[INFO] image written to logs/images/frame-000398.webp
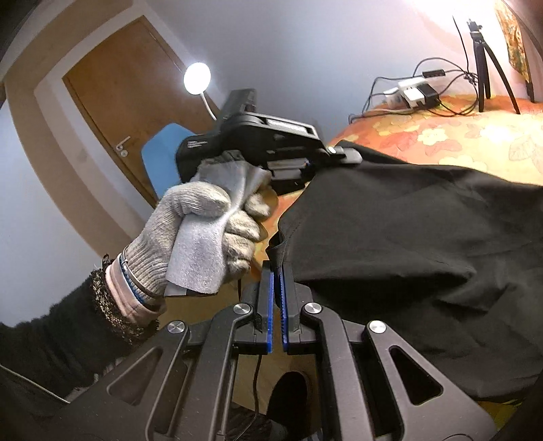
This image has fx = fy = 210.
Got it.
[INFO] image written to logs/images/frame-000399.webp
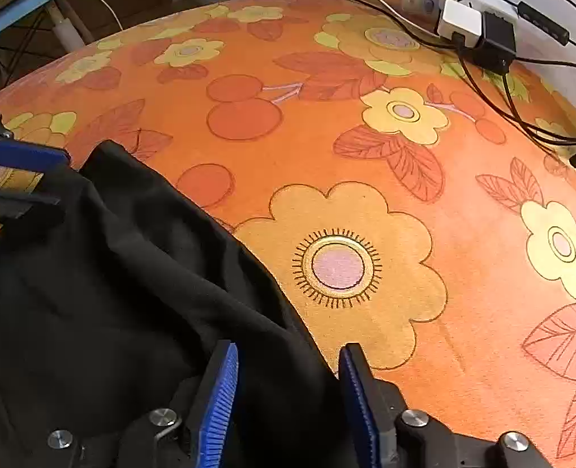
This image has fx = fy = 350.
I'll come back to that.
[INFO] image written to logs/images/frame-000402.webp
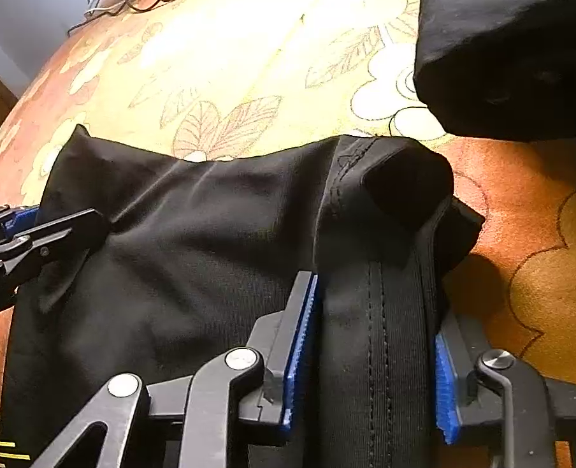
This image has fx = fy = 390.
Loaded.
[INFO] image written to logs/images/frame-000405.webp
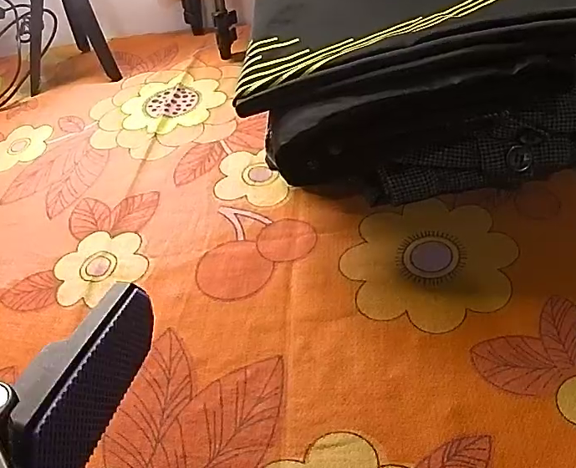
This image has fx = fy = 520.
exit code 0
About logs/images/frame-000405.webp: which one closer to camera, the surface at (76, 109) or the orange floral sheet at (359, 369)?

the orange floral sheet at (359, 369)

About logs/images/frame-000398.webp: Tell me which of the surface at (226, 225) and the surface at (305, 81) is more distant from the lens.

the surface at (305, 81)

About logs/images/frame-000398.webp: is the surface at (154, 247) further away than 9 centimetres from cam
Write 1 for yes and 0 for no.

1

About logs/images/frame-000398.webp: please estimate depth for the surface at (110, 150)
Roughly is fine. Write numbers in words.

one hundred twenty-three centimetres

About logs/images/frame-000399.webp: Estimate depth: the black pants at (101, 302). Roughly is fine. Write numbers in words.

fifteen centimetres

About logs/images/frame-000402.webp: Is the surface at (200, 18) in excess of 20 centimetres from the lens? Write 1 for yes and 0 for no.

1

